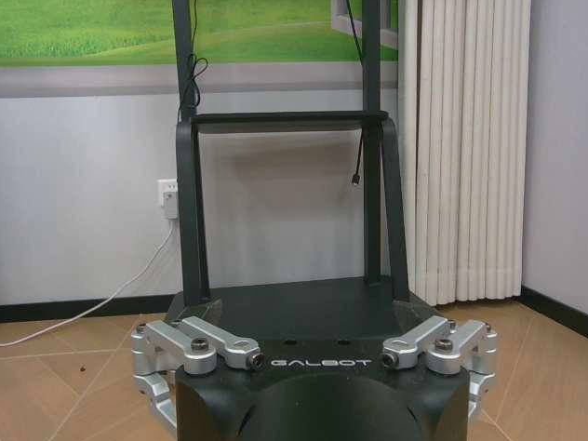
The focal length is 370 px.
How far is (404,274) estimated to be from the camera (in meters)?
0.938

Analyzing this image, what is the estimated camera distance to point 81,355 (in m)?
0.930

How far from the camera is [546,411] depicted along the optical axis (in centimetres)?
67.2

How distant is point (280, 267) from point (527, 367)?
719 millimetres

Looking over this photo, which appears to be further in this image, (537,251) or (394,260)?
(537,251)

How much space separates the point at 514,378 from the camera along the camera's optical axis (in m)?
0.775

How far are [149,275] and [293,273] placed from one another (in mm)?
471

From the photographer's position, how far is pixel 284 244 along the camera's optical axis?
1.206 metres

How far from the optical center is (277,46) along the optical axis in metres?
1.108

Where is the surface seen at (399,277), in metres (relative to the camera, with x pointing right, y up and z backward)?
(0.271, -0.147, -0.938)

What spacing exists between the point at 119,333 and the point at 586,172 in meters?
1.341

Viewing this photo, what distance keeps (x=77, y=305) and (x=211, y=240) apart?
18.89 inches

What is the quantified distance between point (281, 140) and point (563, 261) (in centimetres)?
88.5

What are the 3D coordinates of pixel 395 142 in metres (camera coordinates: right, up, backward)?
(0.265, 0.203, -0.953)

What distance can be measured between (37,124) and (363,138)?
38.21 inches

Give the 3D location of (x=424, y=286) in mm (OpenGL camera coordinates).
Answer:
(396, -199, -1105)

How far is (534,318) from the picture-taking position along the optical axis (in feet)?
3.448

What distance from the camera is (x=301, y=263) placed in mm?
1222

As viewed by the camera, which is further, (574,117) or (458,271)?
(458,271)

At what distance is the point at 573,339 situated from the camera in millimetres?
927
